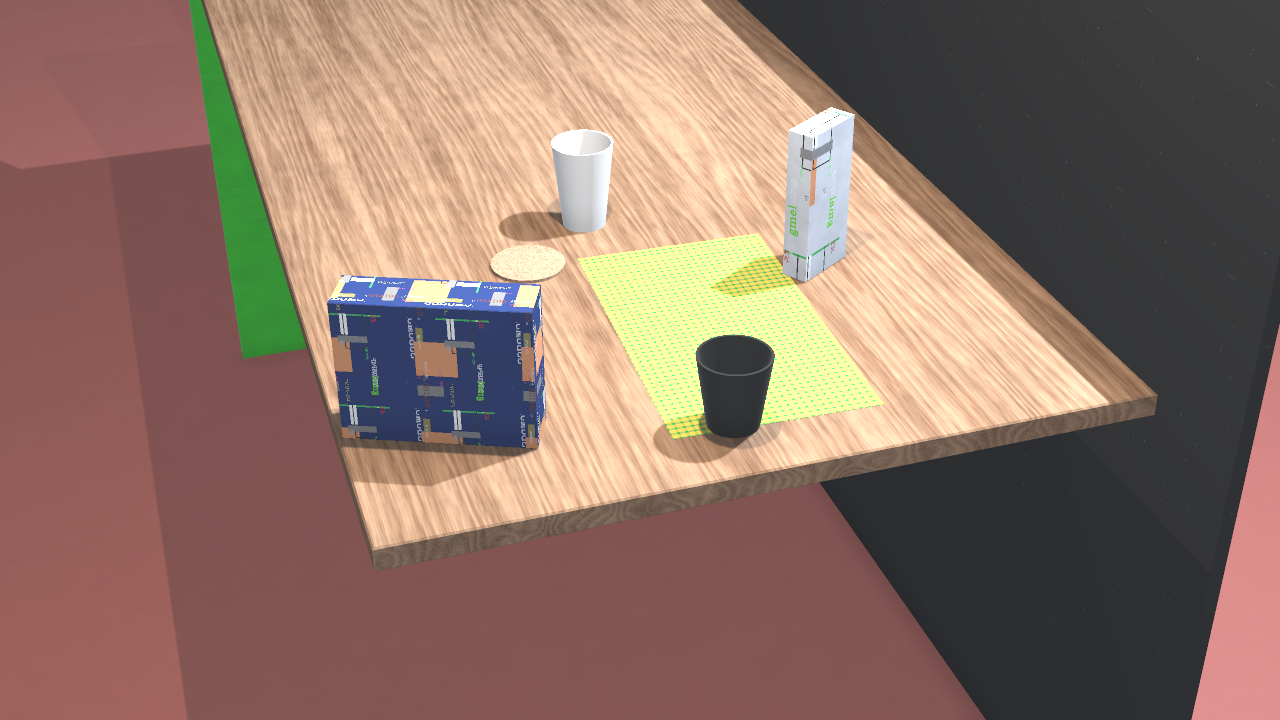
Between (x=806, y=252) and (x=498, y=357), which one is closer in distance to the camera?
(x=498, y=357)

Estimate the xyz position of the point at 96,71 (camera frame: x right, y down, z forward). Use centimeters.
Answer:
(-159.7, -84.7, 503.9)

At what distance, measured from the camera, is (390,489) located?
1741mm

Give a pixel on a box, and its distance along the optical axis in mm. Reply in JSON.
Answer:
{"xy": [439, 360], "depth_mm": 1755}

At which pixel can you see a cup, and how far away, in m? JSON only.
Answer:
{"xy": [583, 177], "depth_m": 2.163}

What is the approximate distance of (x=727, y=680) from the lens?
2.816m

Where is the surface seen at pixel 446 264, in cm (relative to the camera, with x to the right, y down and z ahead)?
(-24.2, -11.9, 214.4)

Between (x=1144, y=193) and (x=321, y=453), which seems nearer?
(x=1144, y=193)

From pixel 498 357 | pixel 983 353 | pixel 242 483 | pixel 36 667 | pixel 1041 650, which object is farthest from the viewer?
pixel 242 483

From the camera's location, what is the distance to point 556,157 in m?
2.165

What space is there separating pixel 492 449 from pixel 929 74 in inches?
42.34

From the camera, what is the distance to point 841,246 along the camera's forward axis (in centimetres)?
213.8

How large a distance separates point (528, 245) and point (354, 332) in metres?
0.470

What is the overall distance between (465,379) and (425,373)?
0.042 metres

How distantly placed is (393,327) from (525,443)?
187 mm

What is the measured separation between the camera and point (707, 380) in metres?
1.780

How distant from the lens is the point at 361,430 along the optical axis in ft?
5.944

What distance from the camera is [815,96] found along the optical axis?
101.74 inches

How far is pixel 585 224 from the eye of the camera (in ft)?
7.239
